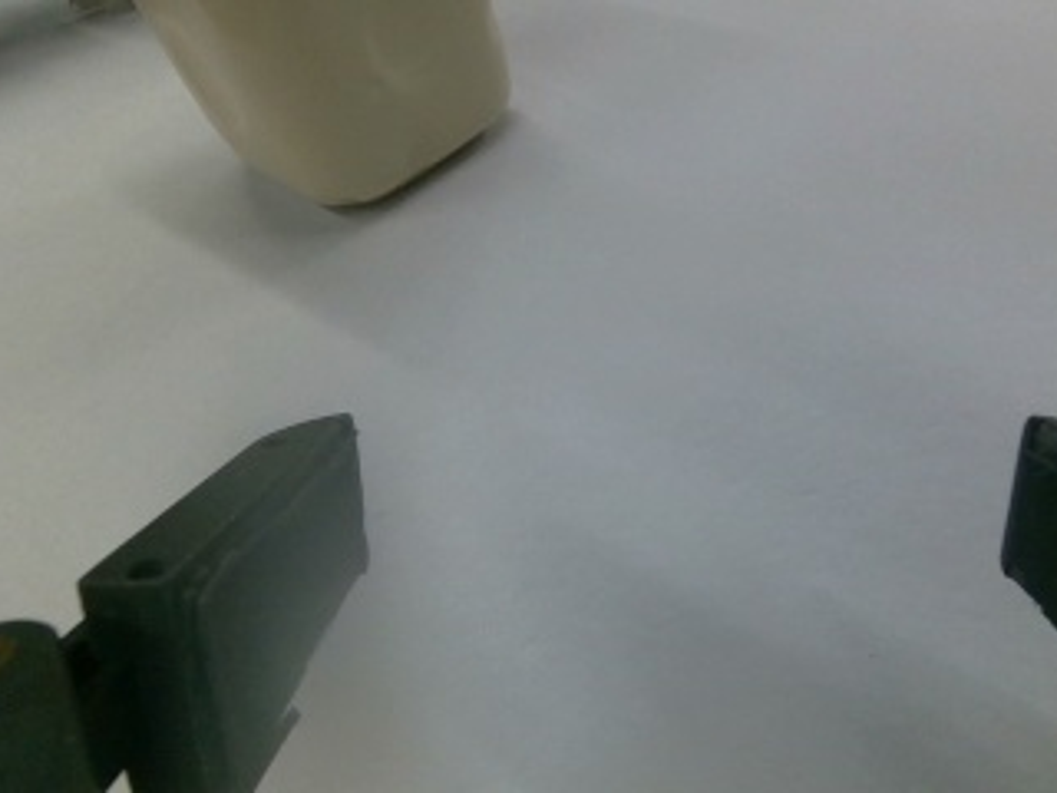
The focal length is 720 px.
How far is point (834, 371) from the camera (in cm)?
16.3
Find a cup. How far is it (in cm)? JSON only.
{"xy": [348, 90], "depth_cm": 19.0}
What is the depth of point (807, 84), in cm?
23.8
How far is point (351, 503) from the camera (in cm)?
9.2
